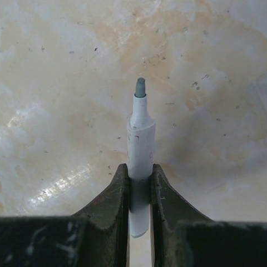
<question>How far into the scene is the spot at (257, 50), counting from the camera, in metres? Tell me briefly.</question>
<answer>Along the camera's viewing axis, the spot at (257, 50) is 0.12 metres out.</answer>
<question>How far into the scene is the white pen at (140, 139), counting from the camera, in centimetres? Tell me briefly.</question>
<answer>The camera is separated from the white pen at (140, 139) by 10 centimetres.</answer>
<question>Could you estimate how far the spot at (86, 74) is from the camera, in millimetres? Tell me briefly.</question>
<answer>The camera sees the spot at (86, 74) at a depth of 147 millimetres.</answer>
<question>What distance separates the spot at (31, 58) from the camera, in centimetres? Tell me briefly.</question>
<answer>The range from the camera to the spot at (31, 58) is 15 centimetres.</answer>
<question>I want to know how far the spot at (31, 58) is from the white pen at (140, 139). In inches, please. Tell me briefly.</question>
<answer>Straight-line distance, the spot at (31, 58) to the white pen at (140, 139): 4 inches.</answer>
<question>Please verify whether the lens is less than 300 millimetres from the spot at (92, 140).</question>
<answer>Yep</answer>
